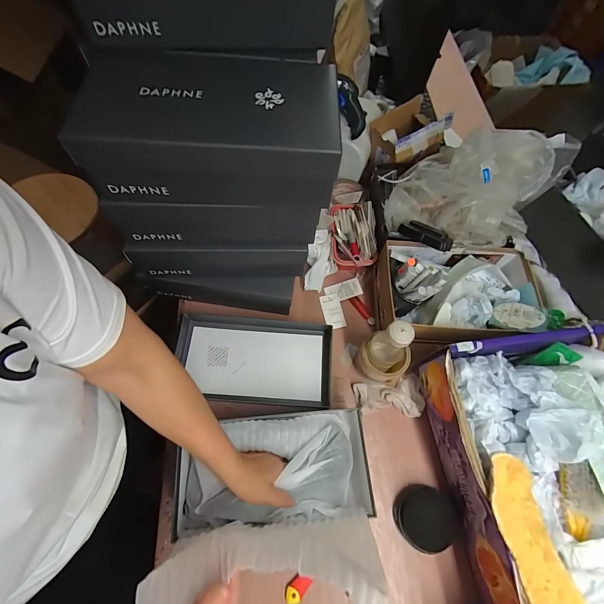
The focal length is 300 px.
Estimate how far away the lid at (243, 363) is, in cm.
61.0
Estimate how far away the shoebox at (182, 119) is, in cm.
38.7
